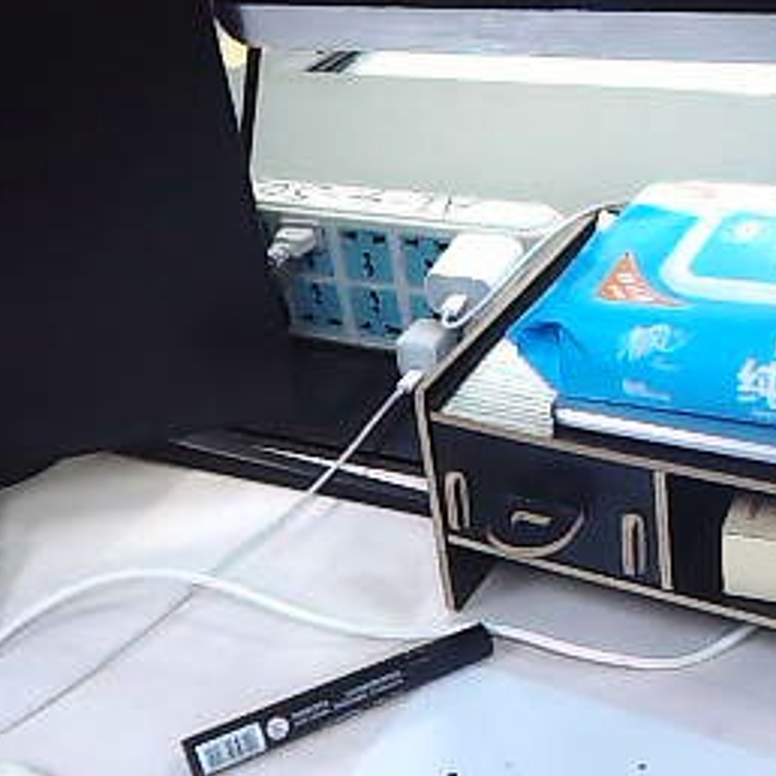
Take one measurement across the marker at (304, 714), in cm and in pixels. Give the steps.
True span ≈ 13.9 cm
Endpoints: (187, 762), (490, 638)
Apparent span = √((490 − 187)² + (762 − 638)²) = 327 px
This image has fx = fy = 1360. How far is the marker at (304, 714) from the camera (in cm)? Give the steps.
Depth = focal length × true span ÷ apparent span = 1360 × 13.9 ÷ 327 = 57.8 cm
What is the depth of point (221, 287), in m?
0.652
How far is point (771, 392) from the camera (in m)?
0.495
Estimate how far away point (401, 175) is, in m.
0.799
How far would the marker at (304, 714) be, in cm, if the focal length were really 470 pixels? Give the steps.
Depth = focal length × true span ÷ apparent span = 470 × 13.9 ÷ 327 = 20.0 cm
